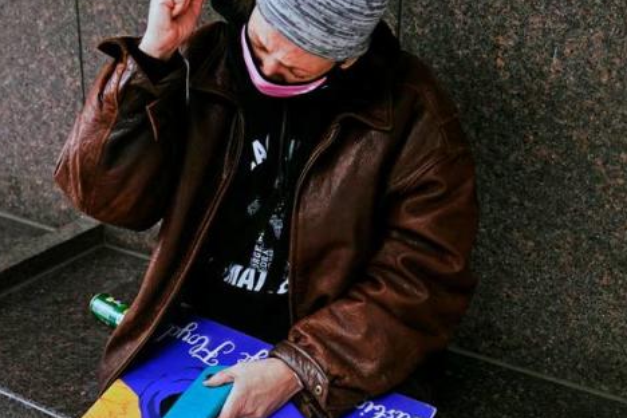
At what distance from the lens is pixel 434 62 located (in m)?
2.81

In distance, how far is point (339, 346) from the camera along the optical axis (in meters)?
2.20

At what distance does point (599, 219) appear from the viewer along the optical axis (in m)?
2.69

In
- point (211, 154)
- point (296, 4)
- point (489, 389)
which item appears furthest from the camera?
point (489, 389)

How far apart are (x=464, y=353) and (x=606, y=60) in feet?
3.14

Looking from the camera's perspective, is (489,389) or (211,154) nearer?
(211,154)

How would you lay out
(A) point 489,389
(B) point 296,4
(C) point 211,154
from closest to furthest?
1. (B) point 296,4
2. (C) point 211,154
3. (A) point 489,389

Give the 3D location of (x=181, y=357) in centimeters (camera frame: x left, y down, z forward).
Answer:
(34, 38, 243)

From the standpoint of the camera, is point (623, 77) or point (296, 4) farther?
point (623, 77)

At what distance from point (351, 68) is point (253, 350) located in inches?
29.2

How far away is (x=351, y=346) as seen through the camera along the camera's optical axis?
220 cm

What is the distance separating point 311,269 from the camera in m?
2.32

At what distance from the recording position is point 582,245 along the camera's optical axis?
2.74 m

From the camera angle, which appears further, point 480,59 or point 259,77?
point 480,59

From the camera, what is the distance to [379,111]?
219cm

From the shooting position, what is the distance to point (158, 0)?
83.5 inches

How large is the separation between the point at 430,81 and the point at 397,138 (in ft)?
0.60

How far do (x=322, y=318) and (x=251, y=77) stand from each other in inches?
22.5

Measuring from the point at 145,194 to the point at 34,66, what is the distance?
1580mm

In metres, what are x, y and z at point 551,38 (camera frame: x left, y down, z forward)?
(-0.61, -0.44, 2.63)

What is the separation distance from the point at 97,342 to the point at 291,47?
4.32ft

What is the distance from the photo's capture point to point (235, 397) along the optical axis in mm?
2124

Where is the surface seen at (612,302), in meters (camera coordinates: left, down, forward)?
(-0.81, 0.26, 2.74)
